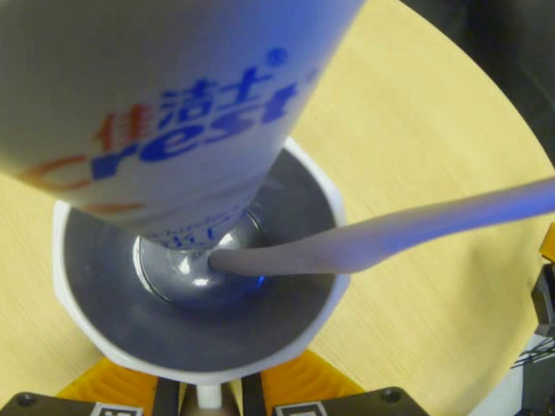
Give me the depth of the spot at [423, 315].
0.293 metres

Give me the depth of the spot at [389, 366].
0.274 metres

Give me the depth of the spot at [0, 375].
0.177 metres

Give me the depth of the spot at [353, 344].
0.269 metres

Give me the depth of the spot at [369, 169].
0.324 metres

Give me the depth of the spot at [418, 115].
0.366 metres

